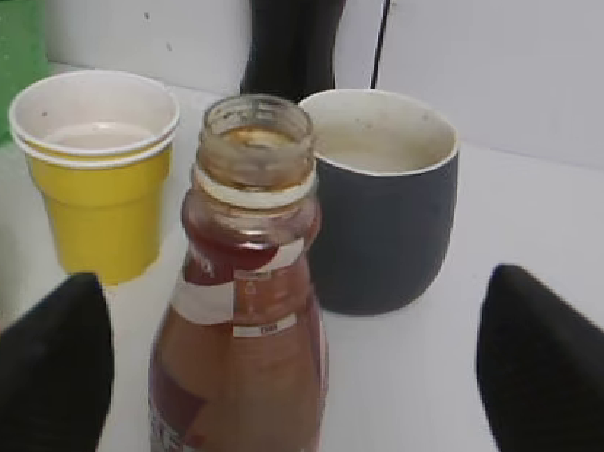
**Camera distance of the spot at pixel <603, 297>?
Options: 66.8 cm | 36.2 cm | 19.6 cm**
36.2 cm

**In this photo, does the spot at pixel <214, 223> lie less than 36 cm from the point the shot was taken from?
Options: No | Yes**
Yes

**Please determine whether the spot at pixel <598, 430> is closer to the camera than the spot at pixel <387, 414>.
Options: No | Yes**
Yes

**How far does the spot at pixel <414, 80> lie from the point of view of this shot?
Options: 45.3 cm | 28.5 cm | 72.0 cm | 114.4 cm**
45.3 cm

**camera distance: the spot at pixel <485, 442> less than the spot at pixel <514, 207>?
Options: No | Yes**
Yes

